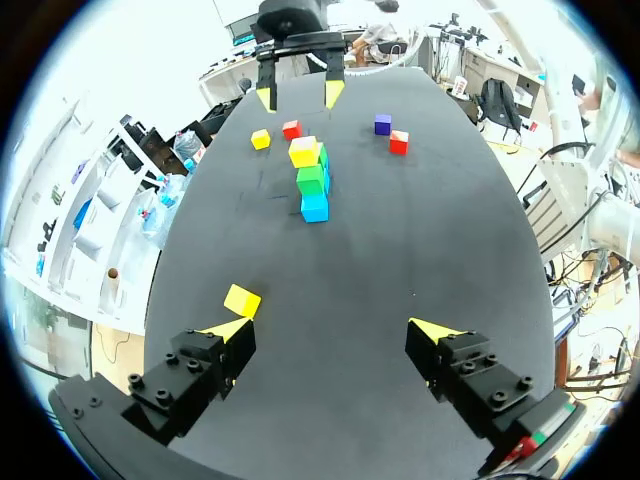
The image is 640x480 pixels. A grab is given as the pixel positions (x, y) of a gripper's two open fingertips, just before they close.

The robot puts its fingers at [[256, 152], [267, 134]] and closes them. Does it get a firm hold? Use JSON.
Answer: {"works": true}

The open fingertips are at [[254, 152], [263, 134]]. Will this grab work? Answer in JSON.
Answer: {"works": true}

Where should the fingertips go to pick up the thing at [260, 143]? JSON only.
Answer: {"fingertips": [[252, 145], [274, 138]]}

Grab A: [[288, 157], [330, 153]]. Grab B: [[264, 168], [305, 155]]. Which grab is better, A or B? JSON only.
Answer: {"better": "A", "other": "finger_hits_object"}

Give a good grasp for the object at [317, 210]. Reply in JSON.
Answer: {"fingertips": [[288, 169], [328, 163]]}

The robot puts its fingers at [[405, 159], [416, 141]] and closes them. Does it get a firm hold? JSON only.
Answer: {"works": false, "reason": "slips"}

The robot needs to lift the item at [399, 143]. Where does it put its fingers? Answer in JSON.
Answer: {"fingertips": [[384, 144], [413, 149]]}

